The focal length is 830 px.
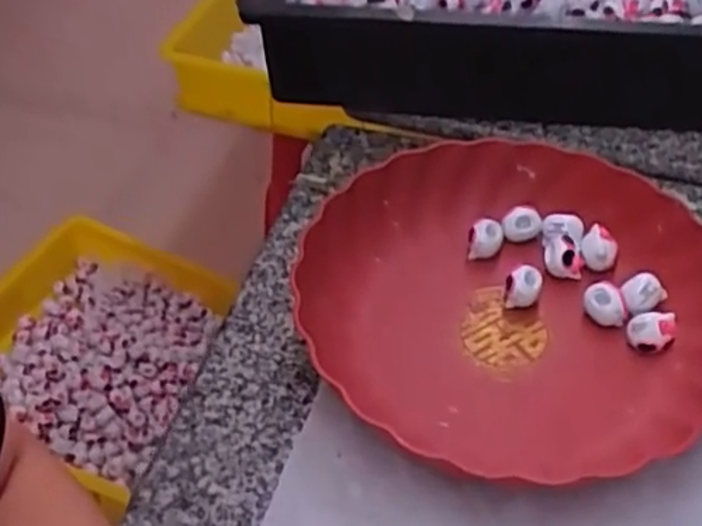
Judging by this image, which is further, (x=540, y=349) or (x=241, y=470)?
(x=540, y=349)

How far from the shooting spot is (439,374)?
470 millimetres

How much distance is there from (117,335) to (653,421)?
0.973 meters

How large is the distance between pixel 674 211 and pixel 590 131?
0.136m

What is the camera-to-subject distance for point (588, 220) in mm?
531

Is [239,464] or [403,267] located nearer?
[239,464]

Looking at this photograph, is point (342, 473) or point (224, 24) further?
point (224, 24)

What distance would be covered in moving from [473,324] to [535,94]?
0.207m

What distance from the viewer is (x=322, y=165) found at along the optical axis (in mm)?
602

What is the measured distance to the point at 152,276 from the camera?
1.357 metres

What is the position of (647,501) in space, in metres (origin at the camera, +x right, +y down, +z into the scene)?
(0.150, 0.121, 0.415)

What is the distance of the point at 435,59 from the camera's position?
22.95 inches

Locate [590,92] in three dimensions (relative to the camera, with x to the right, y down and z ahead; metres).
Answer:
(0.175, -0.125, 0.599)

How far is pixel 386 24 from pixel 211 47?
653 mm

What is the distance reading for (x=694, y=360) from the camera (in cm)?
45.6

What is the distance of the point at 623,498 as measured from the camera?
0.416 metres

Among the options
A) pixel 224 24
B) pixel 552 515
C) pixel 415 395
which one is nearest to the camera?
pixel 552 515

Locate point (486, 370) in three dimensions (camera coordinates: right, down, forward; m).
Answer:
(0.077, 0.062, 0.471)

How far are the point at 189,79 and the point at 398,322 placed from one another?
662 millimetres

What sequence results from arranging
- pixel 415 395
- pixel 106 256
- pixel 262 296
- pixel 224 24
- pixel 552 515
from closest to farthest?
pixel 552 515, pixel 415 395, pixel 262 296, pixel 224 24, pixel 106 256

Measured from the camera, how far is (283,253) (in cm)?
54.2

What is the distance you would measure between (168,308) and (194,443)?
93.5 cm

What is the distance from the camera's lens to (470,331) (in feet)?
1.595
